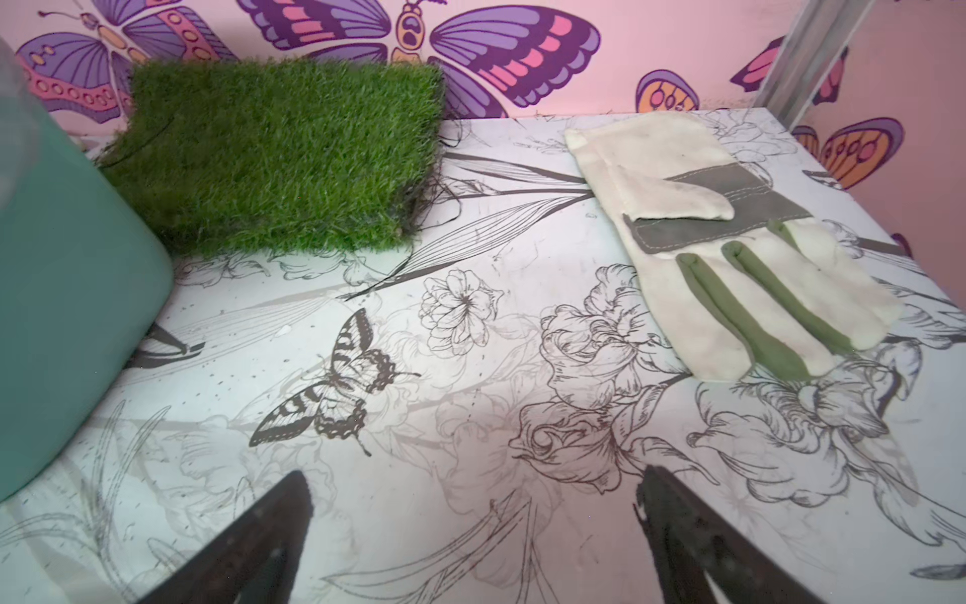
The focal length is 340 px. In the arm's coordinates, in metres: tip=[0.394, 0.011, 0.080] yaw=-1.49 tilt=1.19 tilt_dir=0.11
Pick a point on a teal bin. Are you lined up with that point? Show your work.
Teal bin: pixel (85, 265)
Where the gripper would land, going straight down: (486, 536)
Gap right in the image: about -0.218 m
Gap up in the image: about 0.107 m
Image right, in the arm's axes = (cos(yaw), sin(yaw)) = (cos(-1.49), sin(-1.49)) = (0.081, -0.997)
Image up, in the arm's axes = (-sin(yaw), cos(yaw)) = (0.997, 0.081)
Move = gap right * image right + gap up * image up = -0.218 * (0.081, -0.997) + 0.107 * (0.997, 0.081) = (0.089, 0.226) m
New position = tip + move = (0.394, 0.011) + (0.089, 0.226) = (0.483, 0.237) m
Length of the move = sqrt(0.089^2 + 0.226^2) = 0.243 m
Lined up (within 0.02 m)? 0.243 >= 0.02, so no
